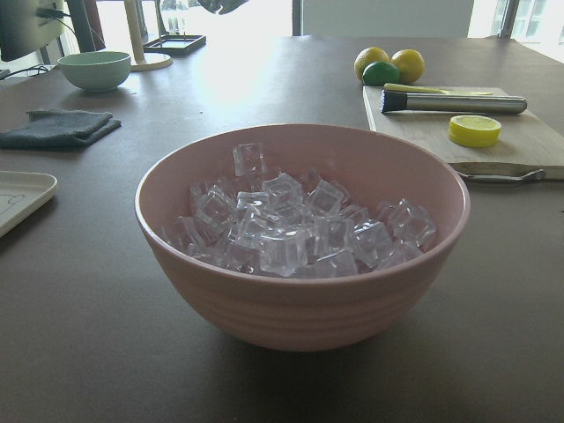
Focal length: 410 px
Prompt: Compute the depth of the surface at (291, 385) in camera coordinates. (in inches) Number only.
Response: 9.4

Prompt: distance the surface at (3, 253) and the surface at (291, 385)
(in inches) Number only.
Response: 10.9

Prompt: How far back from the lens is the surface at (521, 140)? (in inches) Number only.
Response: 20.0

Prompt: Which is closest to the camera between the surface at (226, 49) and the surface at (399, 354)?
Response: surface at (399, 354)

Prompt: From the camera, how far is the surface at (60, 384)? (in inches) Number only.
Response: 9.4

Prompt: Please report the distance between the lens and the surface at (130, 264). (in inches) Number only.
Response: 13.2

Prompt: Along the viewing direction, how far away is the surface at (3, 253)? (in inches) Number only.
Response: 13.7

